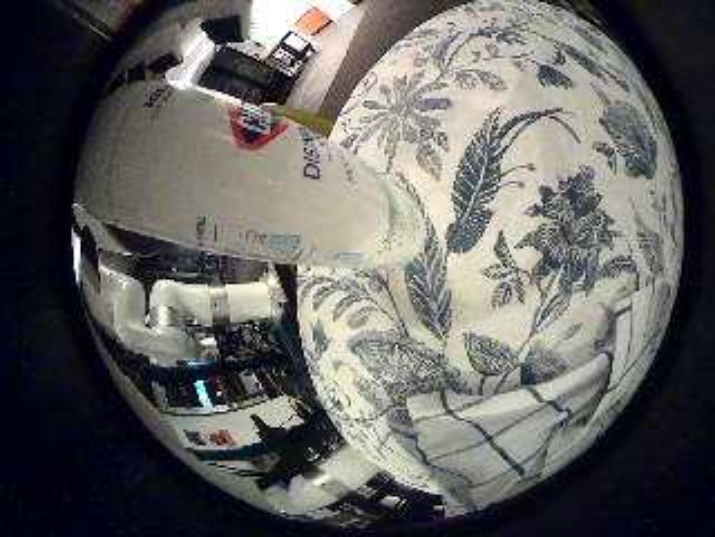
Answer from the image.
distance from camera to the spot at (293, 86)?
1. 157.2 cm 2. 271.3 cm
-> 2
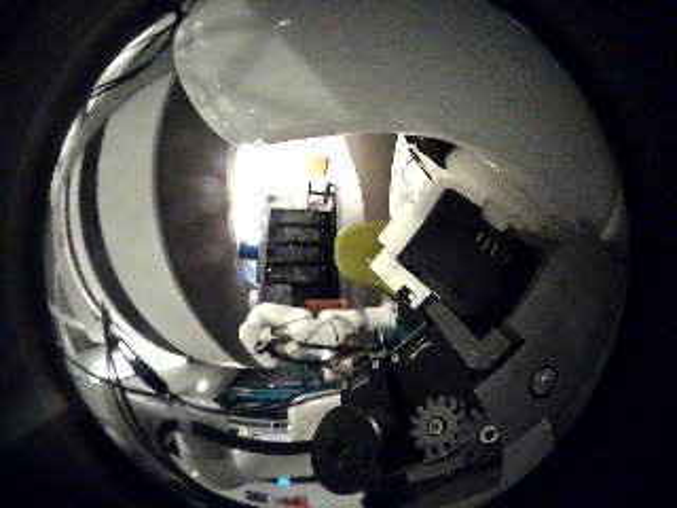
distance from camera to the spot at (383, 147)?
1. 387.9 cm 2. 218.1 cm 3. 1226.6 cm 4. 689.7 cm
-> 2
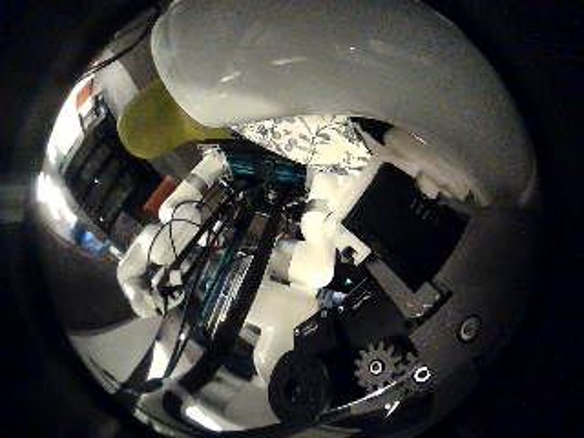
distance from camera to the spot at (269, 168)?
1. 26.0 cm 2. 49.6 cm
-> 2
